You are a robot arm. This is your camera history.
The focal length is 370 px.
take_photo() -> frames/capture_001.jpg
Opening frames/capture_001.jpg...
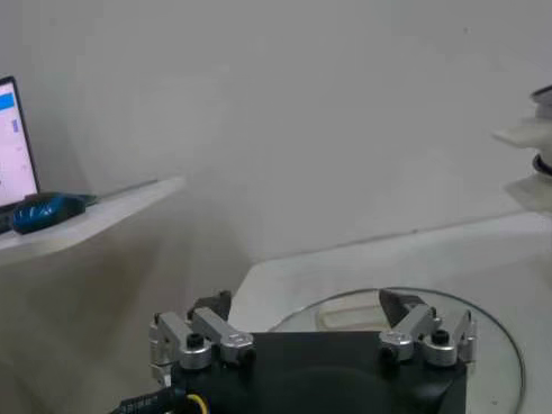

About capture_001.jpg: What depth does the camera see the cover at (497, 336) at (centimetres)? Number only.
36.0
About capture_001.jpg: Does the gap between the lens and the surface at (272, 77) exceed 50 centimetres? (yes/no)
Yes
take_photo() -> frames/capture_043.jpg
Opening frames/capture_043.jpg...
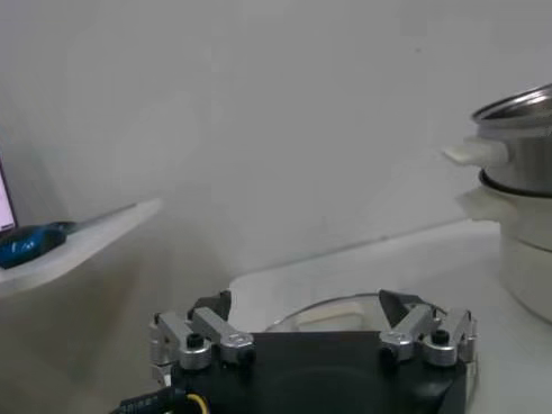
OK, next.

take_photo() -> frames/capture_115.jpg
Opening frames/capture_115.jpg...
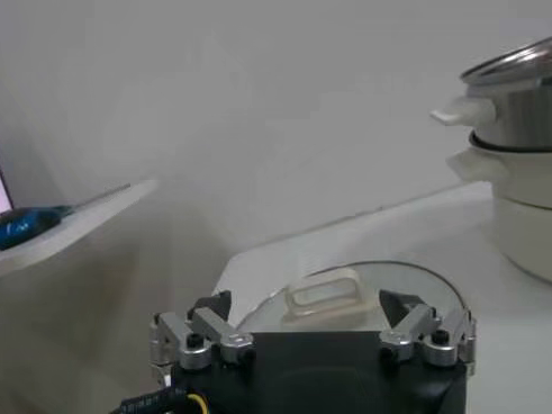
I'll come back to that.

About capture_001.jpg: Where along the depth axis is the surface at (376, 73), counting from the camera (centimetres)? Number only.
63.2
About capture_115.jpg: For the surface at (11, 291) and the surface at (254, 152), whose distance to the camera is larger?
surface at (11, 291)
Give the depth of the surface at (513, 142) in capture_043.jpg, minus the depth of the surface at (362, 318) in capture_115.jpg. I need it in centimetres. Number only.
-7.3
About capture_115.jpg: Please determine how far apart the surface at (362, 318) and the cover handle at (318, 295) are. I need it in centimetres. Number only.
6.6
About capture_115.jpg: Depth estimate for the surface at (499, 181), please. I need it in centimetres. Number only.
36.3
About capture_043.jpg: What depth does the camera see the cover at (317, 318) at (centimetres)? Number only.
41.3
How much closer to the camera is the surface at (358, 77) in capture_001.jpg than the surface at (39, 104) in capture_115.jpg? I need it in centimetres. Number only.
12.5
